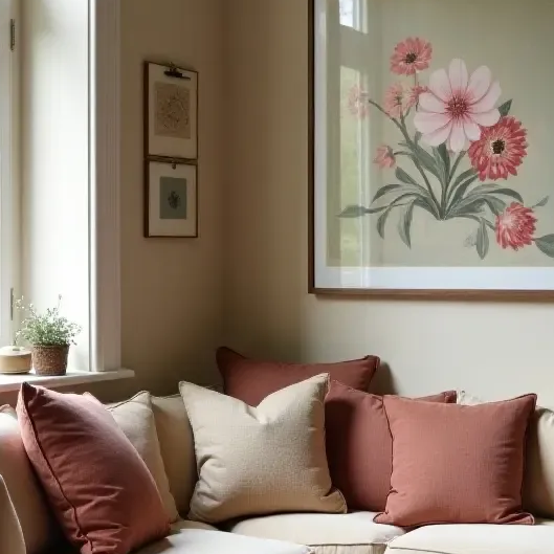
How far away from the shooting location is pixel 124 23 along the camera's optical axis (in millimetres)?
4372

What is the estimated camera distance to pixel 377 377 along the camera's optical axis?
15.2ft

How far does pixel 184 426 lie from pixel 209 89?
4.66 ft

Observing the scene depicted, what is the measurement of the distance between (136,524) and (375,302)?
155 centimetres

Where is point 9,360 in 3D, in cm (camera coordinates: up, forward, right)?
(-27, 399, -84)

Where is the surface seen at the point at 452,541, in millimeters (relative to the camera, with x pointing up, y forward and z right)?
(-787, 3631, 521)

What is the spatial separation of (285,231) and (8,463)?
1791mm

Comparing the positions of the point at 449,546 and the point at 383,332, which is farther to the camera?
the point at 383,332

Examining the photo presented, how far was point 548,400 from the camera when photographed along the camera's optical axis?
14.1ft

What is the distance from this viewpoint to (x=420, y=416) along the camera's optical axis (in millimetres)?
4038

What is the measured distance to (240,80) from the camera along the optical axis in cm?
494

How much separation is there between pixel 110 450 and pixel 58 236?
42.4 inches

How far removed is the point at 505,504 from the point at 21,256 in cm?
185

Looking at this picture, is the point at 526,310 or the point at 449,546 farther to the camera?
the point at 526,310

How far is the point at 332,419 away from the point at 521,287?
0.82 m

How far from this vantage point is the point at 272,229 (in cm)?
487

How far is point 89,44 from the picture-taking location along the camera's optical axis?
4249 millimetres

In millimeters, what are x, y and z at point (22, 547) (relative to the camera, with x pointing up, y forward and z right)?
(-665, 3080, -625)

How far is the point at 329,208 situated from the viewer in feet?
15.5

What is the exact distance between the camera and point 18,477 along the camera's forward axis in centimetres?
337
